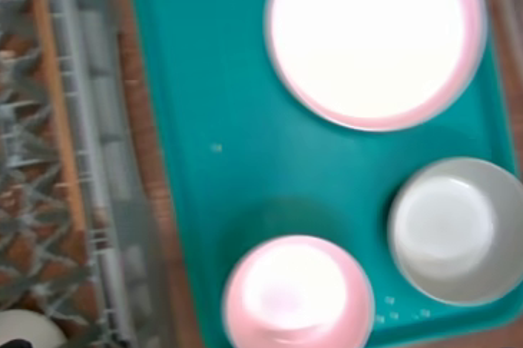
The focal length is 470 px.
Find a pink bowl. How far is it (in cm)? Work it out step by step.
Location: (298, 295)
Edges: (224, 308), (373, 308)
Apparent size = 373 − 224 = 149 px
Real size ≈ 12.1 cm
Depth = focal length × real size / apparent size = 470 × 12.1 / 149 = 38.2 cm
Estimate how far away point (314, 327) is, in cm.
40.0
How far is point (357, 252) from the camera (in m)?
0.424
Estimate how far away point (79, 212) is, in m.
0.415
